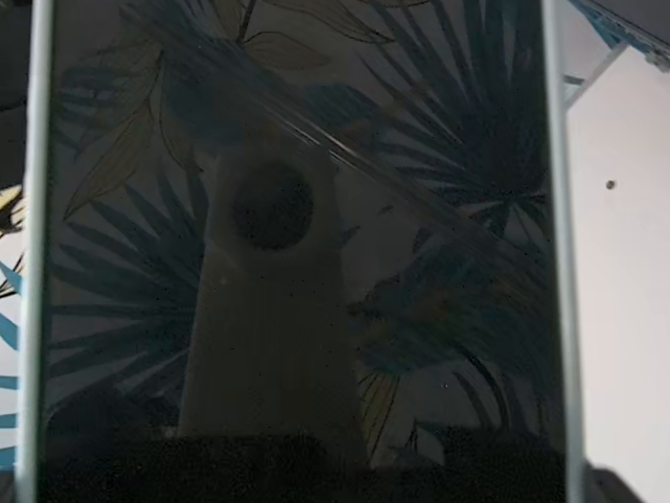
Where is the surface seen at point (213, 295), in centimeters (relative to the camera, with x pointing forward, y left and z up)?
(9.4, 1.6, -0.5)

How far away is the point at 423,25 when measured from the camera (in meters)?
0.09

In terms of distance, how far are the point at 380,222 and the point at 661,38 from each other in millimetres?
352

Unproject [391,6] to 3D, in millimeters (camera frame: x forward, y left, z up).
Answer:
(93, -8, 31)

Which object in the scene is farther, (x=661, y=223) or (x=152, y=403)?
(x=661, y=223)

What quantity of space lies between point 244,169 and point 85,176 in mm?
21

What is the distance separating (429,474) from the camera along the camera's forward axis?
0.10m

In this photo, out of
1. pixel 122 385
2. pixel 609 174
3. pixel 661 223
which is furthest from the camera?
pixel 609 174

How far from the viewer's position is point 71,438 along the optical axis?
0.303 ft

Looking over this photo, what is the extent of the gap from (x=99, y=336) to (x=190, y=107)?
0.097ft

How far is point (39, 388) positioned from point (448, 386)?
0.172ft

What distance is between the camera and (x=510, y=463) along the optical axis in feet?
0.32

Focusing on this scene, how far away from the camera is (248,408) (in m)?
0.10

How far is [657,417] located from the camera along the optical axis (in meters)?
0.34

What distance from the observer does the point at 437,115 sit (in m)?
0.10

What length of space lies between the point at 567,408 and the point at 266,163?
49 millimetres

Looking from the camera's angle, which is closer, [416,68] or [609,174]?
[416,68]

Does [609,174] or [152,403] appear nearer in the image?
[152,403]

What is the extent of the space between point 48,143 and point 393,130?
0.150 feet

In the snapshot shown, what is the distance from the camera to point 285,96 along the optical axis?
3.66 inches

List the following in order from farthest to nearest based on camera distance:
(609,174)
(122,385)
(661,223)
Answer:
1. (609,174)
2. (661,223)
3. (122,385)

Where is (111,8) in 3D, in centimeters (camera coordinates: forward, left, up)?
(8.9, 3.0, 3.0)

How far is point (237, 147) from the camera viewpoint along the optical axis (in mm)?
93
